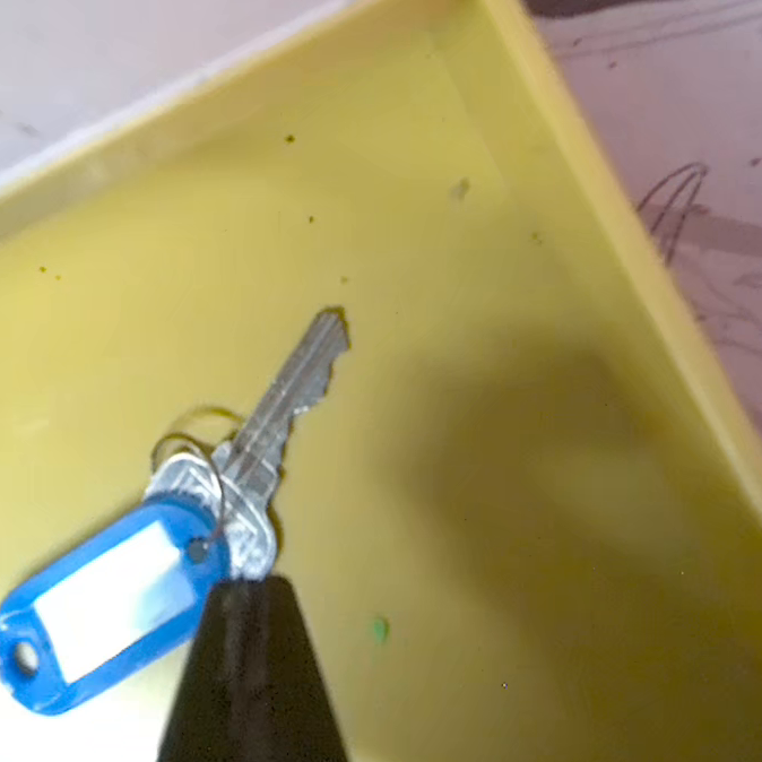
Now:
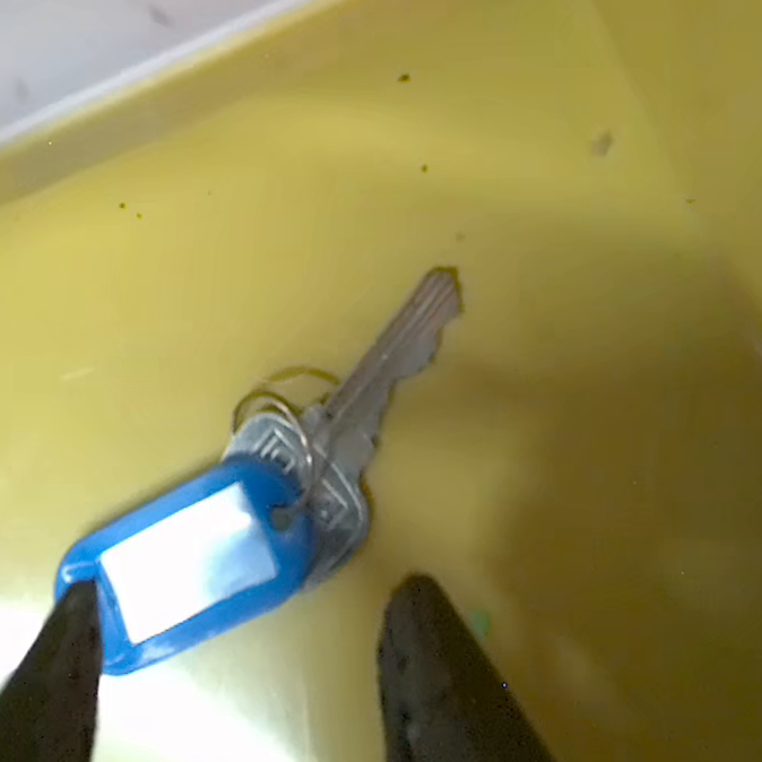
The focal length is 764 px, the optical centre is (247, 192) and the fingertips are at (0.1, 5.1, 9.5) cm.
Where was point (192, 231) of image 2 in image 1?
[109, 288]
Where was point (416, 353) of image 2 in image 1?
[311, 387]
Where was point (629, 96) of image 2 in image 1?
[480, 146]
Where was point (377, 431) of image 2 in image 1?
[280, 461]
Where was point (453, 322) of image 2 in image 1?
[342, 357]
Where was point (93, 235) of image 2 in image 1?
[16, 299]
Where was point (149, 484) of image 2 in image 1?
[77, 529]
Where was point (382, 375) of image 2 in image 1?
[282, 410]
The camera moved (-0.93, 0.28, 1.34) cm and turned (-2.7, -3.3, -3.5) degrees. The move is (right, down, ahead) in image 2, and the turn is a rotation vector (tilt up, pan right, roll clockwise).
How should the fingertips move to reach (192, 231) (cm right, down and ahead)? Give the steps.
In image 1: (109, 288)
Lens distortion: small
Without the rotation = (109, 288) rotated by (2.7, 3.3, 3.5) degrees = (150, 244)
Shift in x = 150 − 192 = -42 px
Pixels from centre = 150 − 247 = -97 px
Depth = (focal length × move right − pixels from centre × move ahead) ÷ shift = (764 × (-0.93) − (-97) × 1.34) ÷ (-42) = (-710.52 − (-129.98)) ÷ (-42) = -580.54 ÷ (-42) = 13.8 cm
Right of the camera = (x − centre x) × depth ÷ focal length = (192 − 247) × 13.8 ÷ 764 = -1.0 cm
Down from the camera = (y − centre y) × depth ÷ focal length = (231 − 192) × 13.8 ÷ 764 = 0.7 cm
From the fingertips = (right, down, depth) − fingertips = (-1.0, 0.7, 13.8) − (0.1, 5.1, 9.5) = (-1.1, -4.4, 4.3) cm
Would the fingertips close on that exact spot? no
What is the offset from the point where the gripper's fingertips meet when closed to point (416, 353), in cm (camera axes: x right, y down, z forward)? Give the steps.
In image 1: (311, 387)
Lens distortion: small
Without the rotation = (311, 387) rotated by (2.7, 3.3, 3.5) degrees = (344, 355)
Shift in x = 344 − 416 = -72 px
Pixels from centre = 344 − 247 = 97 px
Depth = (focal length × move right − pixels from centre × move ahead) ÷ shift = (764 × (-0.93) − 97 × 1.34) ÷ (-72) = (-710.52 − 129.98) ÷ (-72) = -840.5 ÷ (-72) = 11.7 cm
Right of the camera ≈ 2.6 cm
Down from the camera ≈ 2.3 cm
From the fingertips = (right, down, depth) − fingertips = (2.6, 2.3, 11.7) − (0.1, 5.1, 9.5) = (2.5, -2.8, 2.2) cm
Would the fingertips close on that exact spot? no
